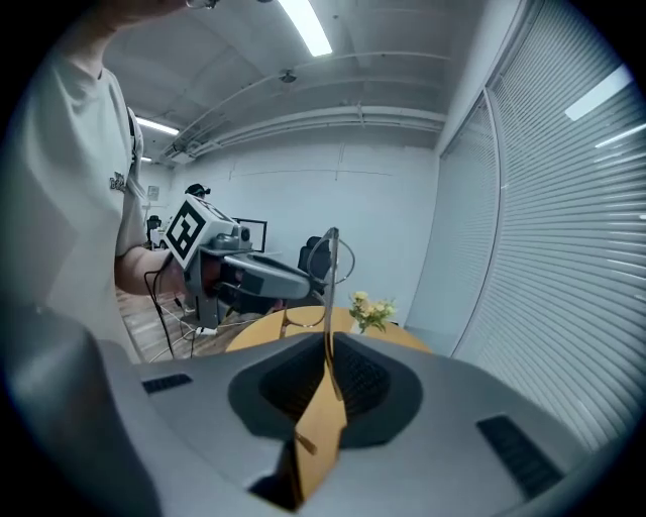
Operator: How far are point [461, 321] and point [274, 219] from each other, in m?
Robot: About 2.78 meters.
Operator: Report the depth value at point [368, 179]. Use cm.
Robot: About 199 centimeters.
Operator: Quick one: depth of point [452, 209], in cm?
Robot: About 108 centimeters.
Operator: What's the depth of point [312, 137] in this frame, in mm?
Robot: About 2220 millimeters.
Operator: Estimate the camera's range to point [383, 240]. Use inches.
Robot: About 78 inches.
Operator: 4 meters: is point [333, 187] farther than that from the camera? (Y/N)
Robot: N.
